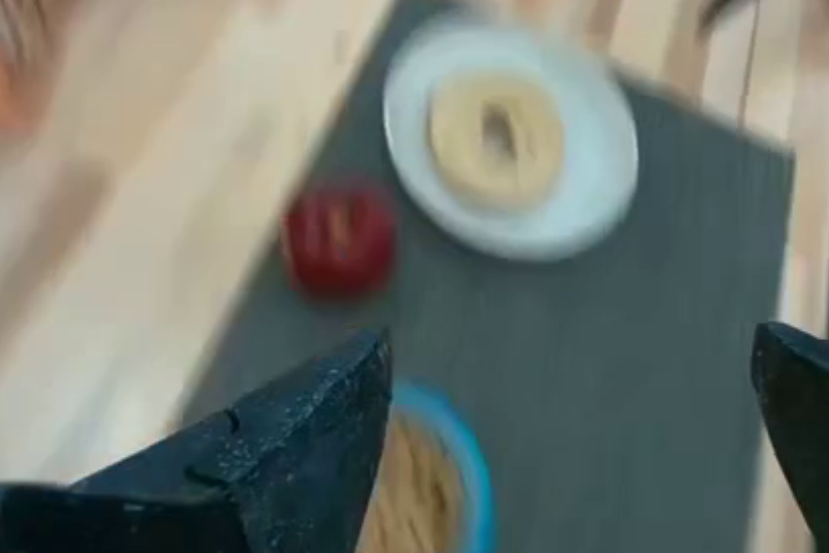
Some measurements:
What distance is the tan bagel at 496,125 from the camera at? I need it in centimetres.
46.3 cm or so.
Planning a pinch grasp: is the tan bagel at 496,125 narrower than the 24 cm finger gap?
yep
